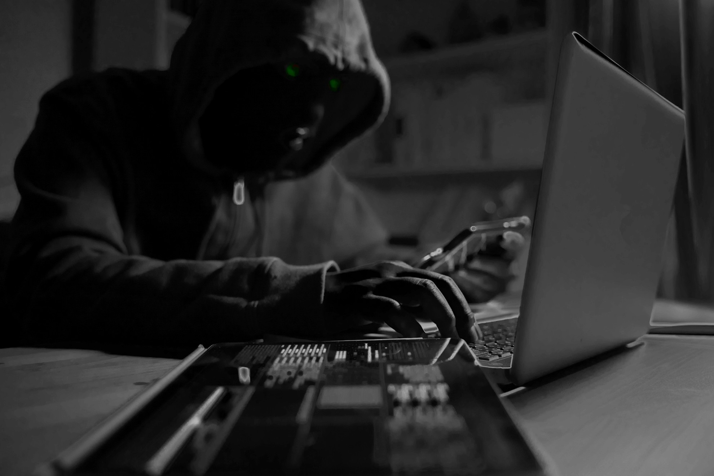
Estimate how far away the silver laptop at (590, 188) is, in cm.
40.6
